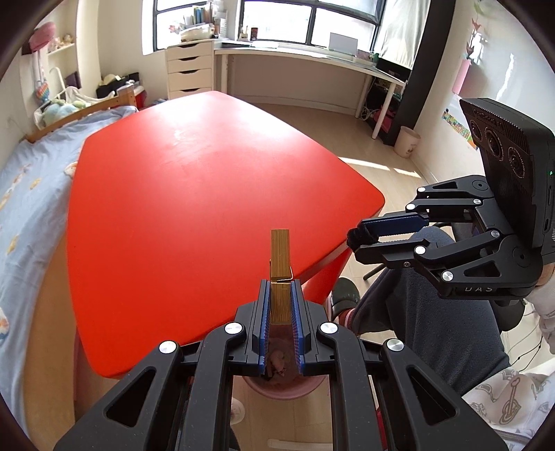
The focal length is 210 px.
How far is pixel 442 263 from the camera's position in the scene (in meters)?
0.10

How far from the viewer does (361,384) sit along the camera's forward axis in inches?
1.96

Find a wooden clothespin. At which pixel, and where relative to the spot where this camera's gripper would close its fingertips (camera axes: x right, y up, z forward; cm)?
(280, 256), offset (0.1, 2.1, 0.0)

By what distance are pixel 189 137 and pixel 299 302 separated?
44.6 cm

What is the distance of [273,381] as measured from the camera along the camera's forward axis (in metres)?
0.51

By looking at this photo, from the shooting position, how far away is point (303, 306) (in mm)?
97

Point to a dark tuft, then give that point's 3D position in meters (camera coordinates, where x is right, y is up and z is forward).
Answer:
[355,238], at (0.059, -0.002, 0.159)

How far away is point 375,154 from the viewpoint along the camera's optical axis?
56.61 inches

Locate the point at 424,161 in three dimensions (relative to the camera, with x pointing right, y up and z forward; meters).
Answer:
(1.173, 0.593, 1.367)

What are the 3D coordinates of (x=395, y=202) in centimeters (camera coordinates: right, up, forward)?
(67.8, 18.9, 111.3)

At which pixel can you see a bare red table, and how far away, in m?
[208, 194], 0.305 m

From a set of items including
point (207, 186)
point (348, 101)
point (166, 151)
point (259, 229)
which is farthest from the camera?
point (348, 101)

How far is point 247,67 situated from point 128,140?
1.66m

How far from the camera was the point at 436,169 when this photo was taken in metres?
1.25

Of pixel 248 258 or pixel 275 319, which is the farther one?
pixel 248 258

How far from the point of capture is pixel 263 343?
0.244 ft

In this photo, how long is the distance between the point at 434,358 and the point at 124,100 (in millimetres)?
1263

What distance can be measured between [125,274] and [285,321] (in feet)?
0.71

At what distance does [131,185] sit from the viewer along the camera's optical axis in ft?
1.00

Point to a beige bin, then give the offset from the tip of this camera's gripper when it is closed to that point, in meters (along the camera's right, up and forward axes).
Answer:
(407, 140), offset (1.030, 0.800, 1.249)
